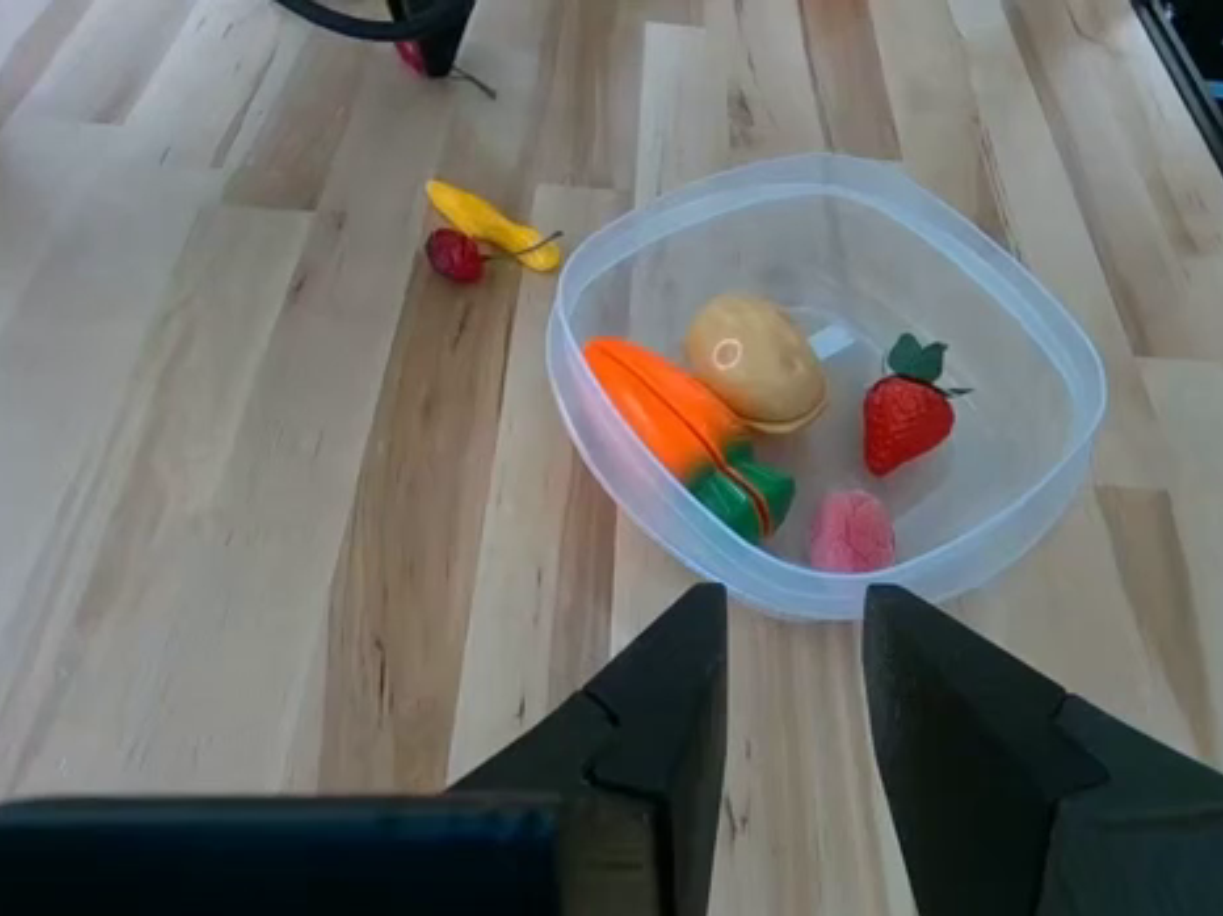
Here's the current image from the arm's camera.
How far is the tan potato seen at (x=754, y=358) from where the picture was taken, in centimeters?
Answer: 28.4 cm
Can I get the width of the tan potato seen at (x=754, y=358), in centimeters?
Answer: 3.6 cm
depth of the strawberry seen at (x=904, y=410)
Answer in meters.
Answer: 0.292 m
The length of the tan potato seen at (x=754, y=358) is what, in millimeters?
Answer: 56 mm
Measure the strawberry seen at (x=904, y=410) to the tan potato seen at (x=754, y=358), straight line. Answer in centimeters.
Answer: 5.5 cm
